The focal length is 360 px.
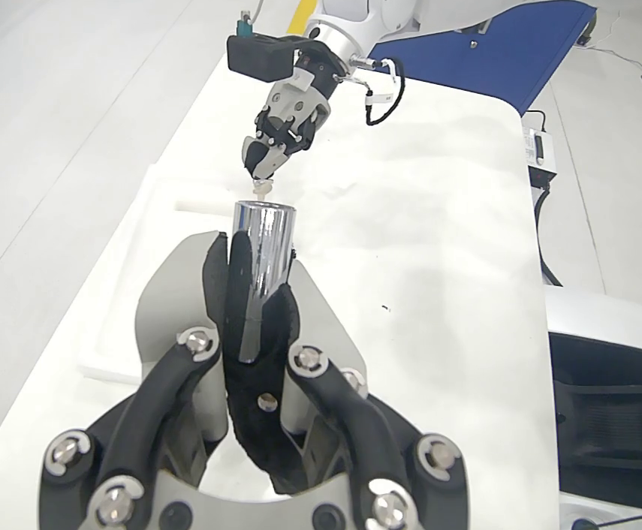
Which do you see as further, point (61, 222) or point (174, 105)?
point (174, 105)

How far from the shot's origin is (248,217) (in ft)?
0.381

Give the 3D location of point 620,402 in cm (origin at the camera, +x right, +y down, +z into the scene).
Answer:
(60.9, 28.0, 79.7)

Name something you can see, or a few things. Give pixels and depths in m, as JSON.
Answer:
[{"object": "lock", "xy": [265, 243], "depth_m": 0.116}, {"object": "small key", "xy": [261, 188], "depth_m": 0.471}]

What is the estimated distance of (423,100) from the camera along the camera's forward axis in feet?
2.404

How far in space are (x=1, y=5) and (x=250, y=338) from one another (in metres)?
2.947

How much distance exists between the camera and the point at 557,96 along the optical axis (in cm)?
196.2

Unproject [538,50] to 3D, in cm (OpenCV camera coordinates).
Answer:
(67.1, -66.2, 119.3)

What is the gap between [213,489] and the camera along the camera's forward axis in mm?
345

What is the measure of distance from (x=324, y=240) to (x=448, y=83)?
1.084 m

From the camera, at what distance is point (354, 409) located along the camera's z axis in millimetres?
80

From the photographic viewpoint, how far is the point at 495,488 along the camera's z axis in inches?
15.74

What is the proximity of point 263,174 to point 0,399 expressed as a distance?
102.6cm

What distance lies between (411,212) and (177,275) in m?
0.518

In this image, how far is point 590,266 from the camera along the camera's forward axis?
1.414 metres

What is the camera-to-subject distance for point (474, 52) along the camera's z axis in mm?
1221

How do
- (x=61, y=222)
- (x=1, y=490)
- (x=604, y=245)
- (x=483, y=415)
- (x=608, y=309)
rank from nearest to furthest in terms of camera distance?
(x=1, y=490), (x=483, y=415), (x=608, y=309), (x=61, y=222), (x=604, y=245)

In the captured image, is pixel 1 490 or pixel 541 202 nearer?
pixel 1 490
